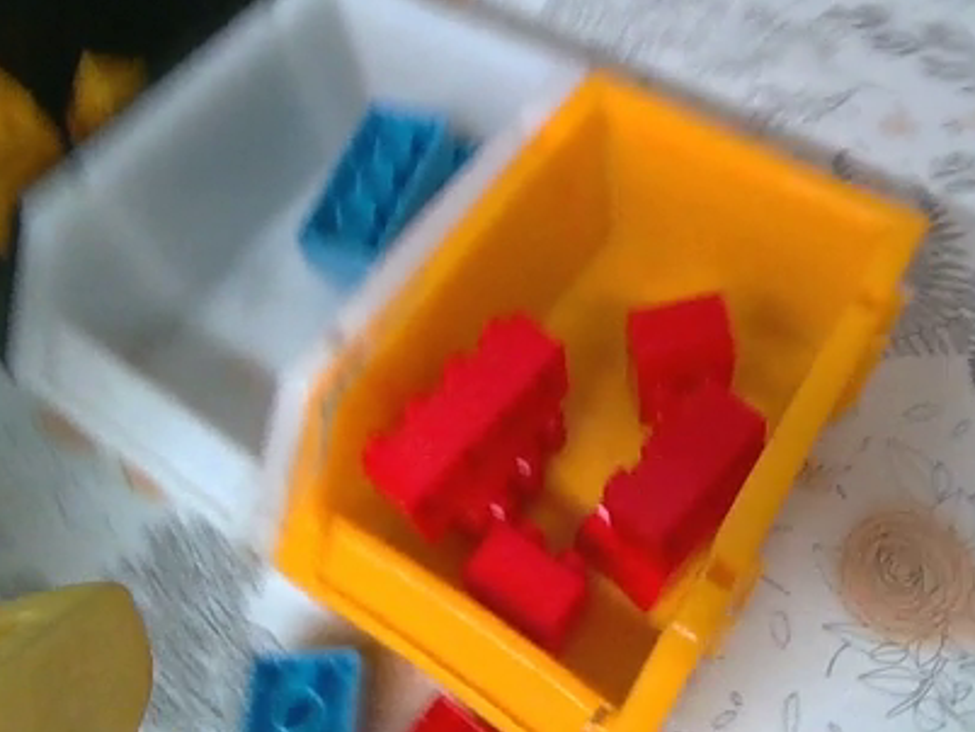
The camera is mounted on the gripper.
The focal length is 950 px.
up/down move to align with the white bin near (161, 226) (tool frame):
5.8 cm down
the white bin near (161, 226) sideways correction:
15.6 cm left
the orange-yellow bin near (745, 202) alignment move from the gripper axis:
4.5 cm right, 4.0 cm down
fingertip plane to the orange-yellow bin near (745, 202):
21.4 cm
